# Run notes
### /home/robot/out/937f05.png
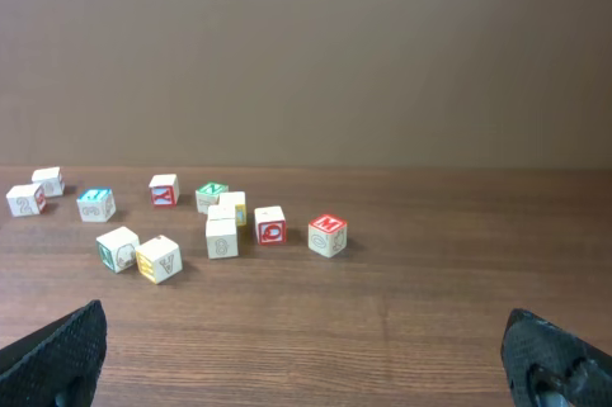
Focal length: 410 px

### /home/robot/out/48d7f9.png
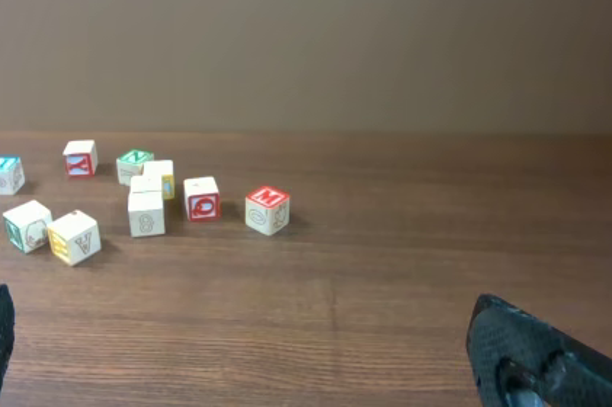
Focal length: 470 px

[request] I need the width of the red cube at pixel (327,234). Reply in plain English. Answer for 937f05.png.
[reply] The span of the red cube at pixel (327,234) from edge to edge is 1.6 inches.
